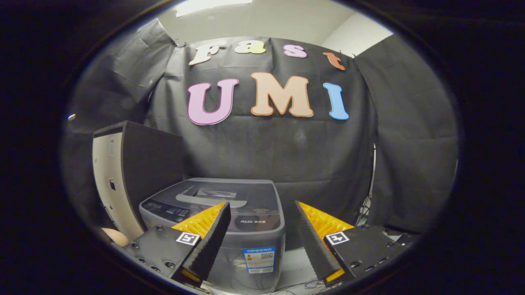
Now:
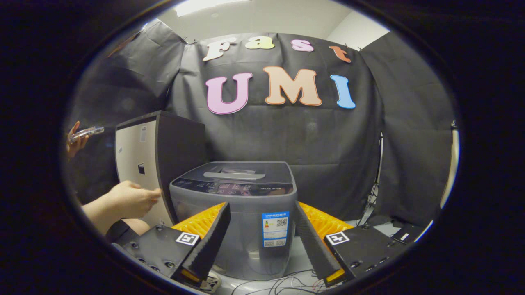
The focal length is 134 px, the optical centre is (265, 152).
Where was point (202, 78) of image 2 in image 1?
[185, 83]
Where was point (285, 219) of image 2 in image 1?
[271, 253]
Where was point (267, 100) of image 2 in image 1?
[253, 110]
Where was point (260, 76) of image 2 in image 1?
[247, 83]
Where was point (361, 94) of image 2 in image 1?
[354, 104]
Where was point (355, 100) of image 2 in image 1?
[348, 110]
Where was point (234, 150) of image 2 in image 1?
[215, 166]
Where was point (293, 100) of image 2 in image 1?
[281, 110]
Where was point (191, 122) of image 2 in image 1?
[165, 134]
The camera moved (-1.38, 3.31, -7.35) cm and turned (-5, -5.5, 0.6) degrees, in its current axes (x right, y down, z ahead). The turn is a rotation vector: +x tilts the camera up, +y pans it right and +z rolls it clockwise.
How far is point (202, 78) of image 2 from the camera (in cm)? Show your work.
Same point in image 1: (185, 83)
Lens distortion: too large to triangulate
Depth ≈ 65.4 cm
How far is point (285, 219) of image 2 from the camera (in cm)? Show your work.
Same point in image 1: (271, 253)
Lens distortion: too large to triangulate
Depth ≈ 26.5 cm
